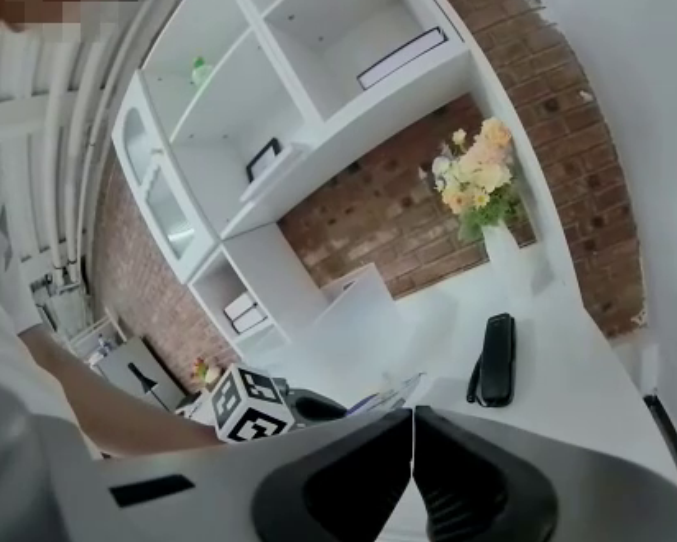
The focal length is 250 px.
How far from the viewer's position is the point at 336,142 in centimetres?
47.6

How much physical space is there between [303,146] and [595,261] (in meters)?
0.848

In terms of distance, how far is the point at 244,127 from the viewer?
795mm

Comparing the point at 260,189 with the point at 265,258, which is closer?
the point at 260,189

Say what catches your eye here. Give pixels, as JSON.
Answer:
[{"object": "white shelves", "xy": [296, 61]}]

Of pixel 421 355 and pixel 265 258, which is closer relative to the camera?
pixel 421 355

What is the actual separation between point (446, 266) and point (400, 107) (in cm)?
48.5

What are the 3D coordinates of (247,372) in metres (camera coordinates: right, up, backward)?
(-0.118, -0.122, -0.304)

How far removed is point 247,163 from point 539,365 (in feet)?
3.254

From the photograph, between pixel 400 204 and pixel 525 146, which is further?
pixel 400 204

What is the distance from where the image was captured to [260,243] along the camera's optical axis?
783 millimetres

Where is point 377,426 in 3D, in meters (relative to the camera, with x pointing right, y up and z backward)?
(0.012, -0.061, -0.088)

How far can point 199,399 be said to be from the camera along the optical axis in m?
1.677

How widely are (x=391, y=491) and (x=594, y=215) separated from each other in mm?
817

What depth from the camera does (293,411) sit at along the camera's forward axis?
12.96 inches

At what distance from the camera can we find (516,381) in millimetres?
309

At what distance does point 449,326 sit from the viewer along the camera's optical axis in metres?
0.582

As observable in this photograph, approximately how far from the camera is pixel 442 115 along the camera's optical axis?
574 mm
